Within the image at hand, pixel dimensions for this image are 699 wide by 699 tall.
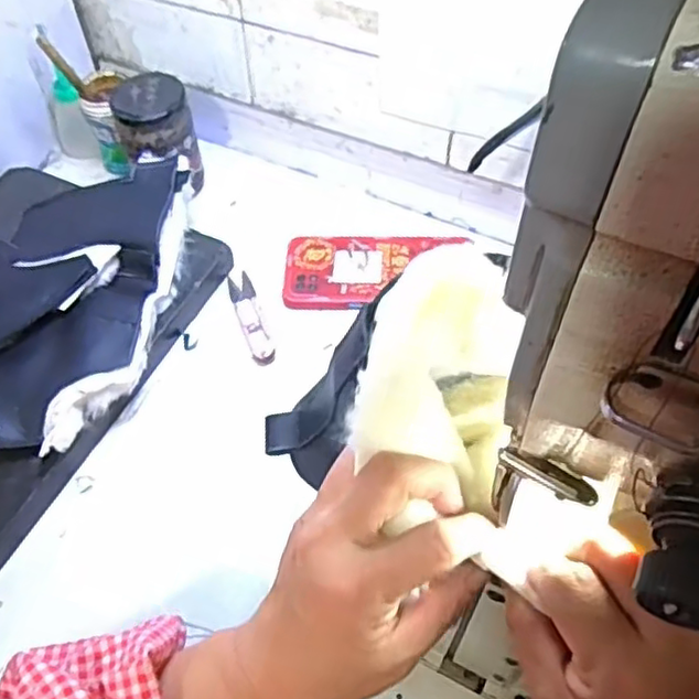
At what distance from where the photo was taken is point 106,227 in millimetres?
597

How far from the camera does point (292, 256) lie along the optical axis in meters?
0.632

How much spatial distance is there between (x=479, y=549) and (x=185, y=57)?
59.6 centimetres

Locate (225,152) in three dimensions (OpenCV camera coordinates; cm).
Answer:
(-12.7, -19.2, 73.5)

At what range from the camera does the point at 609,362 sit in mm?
158

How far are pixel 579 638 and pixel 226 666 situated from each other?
14.0cm

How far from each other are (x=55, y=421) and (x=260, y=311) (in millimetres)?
195

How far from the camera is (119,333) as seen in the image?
0.556m

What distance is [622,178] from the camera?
123 millimetres

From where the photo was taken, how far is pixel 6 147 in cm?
67.8

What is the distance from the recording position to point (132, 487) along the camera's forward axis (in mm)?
525

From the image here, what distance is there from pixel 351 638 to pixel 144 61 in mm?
645

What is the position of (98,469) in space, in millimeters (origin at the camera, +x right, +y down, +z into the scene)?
(-194, 94, 532)

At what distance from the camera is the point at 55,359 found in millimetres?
539

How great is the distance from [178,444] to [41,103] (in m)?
0.379

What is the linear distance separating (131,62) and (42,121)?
0.110m

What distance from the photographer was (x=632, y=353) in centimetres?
15.4

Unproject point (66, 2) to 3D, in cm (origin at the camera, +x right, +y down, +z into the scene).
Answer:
(-26.4, -31.6, 68.6)
